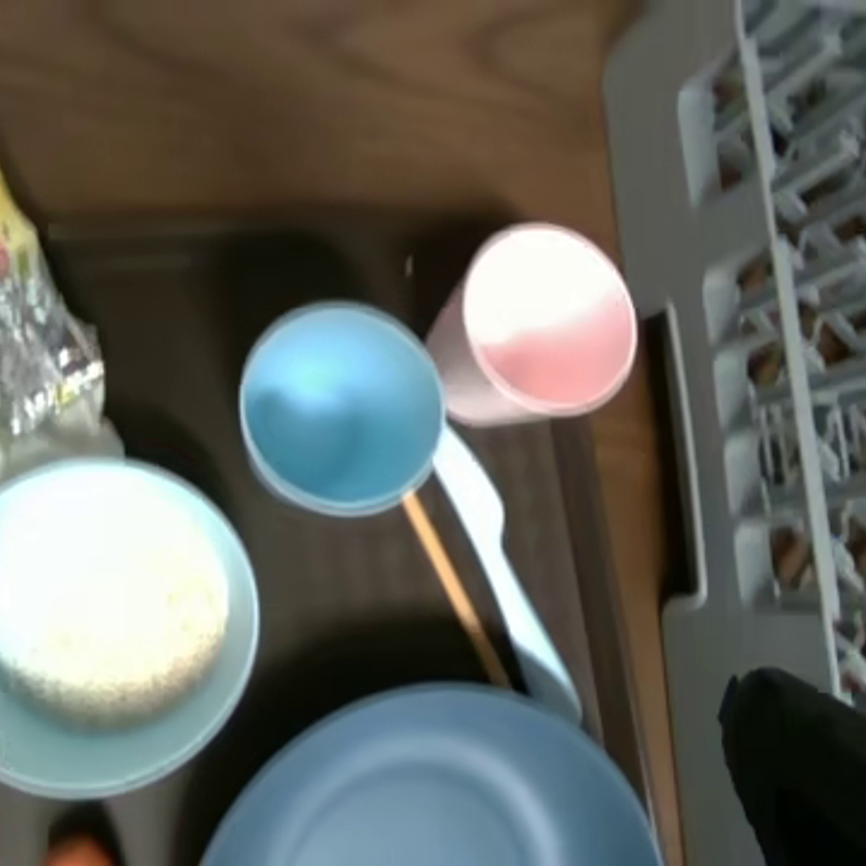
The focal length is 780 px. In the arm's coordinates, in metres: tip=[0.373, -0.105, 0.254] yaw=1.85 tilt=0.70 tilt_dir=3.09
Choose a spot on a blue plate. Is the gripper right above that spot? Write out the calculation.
Blue plate: pixel (439, 778)
Where the gripper would land: (206, 626)
Offset right in the picture ≈ 0.106 m
Offset up in the picture ≈ -0.067 m
Picture right, in the arm's axes = (cos(yaw), sin(yaw)) = (cos(1.85), sin(1.85)) = (-0.276, 0.961)
Picture up, in the arm's axes = (-sin(yaw), cos(yaw)) = (-0.961, -0.276)
Move = offset right × picture right + offset up × picture up = 0.106 × (-0.276, 0.961) + (-0.067) × (-0.961, -0.276) = (0.035, 0.120) m
New position = tip + move = (0.373, -0.105) + (0.035, 0.120) = (0.408, 0.015) m
Distance to move = √(0.035² + 0.120²) = 0.125 m
Lined up (within 0.02 m)? 0.125 ≥ 0.02, so no
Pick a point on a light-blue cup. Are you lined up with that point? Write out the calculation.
Light-blue cup: pixel (342, 410)
Where the gripper would land: (206, 626)
Offset right in the picture ≈ 0.056 m
Offset up in the picture ≈ 0.095 m
Picture right, in the arm's axes = (cos(yaw), sin(yaw)) = (cos(1.85), sin(1.85)) = (-0.276, 0.961)
Picture up, in the arm's axes = (-sin(yaw), cos(yaw)) = (-0.961, -0.276)
Move = offset right × picture right + offset up × picture up = 0.056 × (-0.276, 0.961) + 0.095 × (-0.961, -0.276) = (-0.107, 0.028) m
New position = tip + move = (0.373, -0.105) + (-0.107, 0.028) = (0.266, -0.077) m
Distance to move = √((-0.107)² + 0.028²) = 0.111 m
Lined up (within 0.02 m)? 0.111 ≥ 0.02, so no
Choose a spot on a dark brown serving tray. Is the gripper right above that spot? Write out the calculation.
Dark brown serving tray: pixel (181, 285)
Where the gripper would land: (206, 626)
Offset right in the picture ≈ -0.018 m
Offset up in the picture ≈ 0.153 m
Picture right, in the arm's axes = (cos(yaw), sin(yaw)) = (cos(1.85), sin(1.85)) = (-0.276, 0.961)
Picture up, in the arm's axes = (-sin(yaw), cos(yaw)) = (-0.961, -0.276)
Move = offset right × picture right + offset up × picture up = -0.018 × (-0.276, 0.961) + 0.153 × (-0.961, -0.276) = (-0.142, -0.060) m
New position = tip + move = (0.373, -0.105) + (-0.142, -0.060) = (0.231, -0.165) m
Distance to move = √((-0.142)² + (-0.060)²) = 0.154 m
Lined up (within 0.02 m)? 0.154 ≥ 0.02, so no
